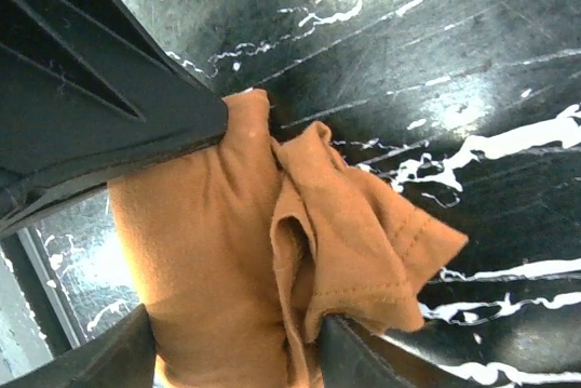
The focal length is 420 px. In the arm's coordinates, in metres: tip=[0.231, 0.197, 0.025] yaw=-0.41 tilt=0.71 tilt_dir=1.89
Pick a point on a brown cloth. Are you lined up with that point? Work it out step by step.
Brown cloth: at (246, 248)
Going straight down, the gripper lands at: (234, 310)
Offset right in the image ≈ 0.008 m
Offset up in the image ≈ 0.027 m
Image right, in the arm's axes = (cos(yaw), sin(yaw)) = (cos(-0.41), sin(-0.41)) = (0.917, -0.399)
Image up, in the arm's axes = (-sin(yaw), cos(yaw)) = (0.399, 0.917)
Move = offset right × image right + offset up × image up = 0.008 × (0.917, -0.399) + 0.027 × (0.399, 0.917) = (0.018, 0.022) m
New position = tip + move = (0.231, 0.197) + (0.018, 0.022) = (0.249, 0.219) m
Distance to move = √(0.018² + 0.022²) = 0.028 m
Lined up (within 0.02 m)? 0.028 ≥ 0.02, so no
